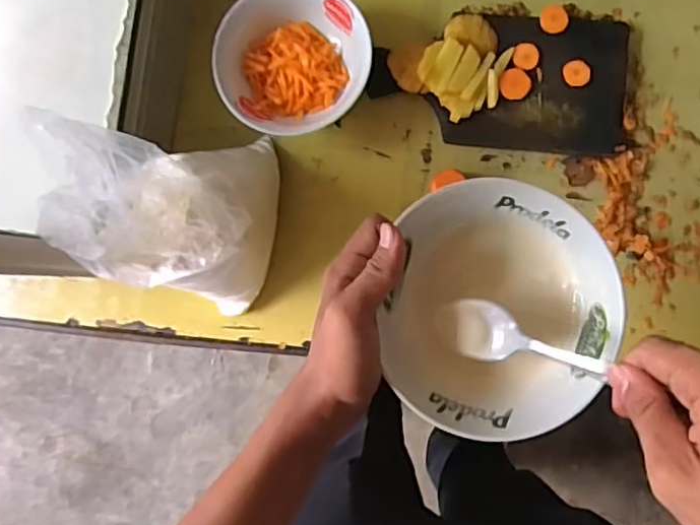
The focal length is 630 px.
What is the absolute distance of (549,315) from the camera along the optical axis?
420 mm

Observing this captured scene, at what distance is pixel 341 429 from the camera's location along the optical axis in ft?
1.296

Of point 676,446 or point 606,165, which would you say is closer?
point 676,446

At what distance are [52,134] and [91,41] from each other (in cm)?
20.9

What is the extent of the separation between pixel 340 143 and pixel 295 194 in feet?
0.236

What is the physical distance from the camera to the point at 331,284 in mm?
421

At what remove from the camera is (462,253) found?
419 mm

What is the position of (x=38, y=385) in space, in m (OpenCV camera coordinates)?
(-0.725, 0.282, 1.629)

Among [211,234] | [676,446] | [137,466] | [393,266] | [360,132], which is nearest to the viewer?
[676,446]

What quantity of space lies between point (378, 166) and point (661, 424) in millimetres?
429

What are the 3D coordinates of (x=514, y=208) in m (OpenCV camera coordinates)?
(0.109, -0.036, 0.406)

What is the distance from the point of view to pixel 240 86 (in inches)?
25.64

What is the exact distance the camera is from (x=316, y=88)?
0.651m

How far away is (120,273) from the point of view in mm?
582

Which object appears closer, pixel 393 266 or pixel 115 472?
pixel 393 266

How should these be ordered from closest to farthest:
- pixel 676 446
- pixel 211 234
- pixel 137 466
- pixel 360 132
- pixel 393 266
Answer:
pixel 676 446 → pixel 393 266 → pixel 211 234 → pixel 360 132 → pixel 137 466

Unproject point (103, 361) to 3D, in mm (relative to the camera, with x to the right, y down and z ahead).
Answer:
(-568, 224, 1592)

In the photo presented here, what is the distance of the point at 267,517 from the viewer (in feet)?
1.249

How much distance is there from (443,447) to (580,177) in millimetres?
783

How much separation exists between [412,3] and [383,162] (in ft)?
0.593

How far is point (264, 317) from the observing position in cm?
67.3

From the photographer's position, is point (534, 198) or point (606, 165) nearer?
point (534, 198)

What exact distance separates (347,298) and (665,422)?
182 millimetres
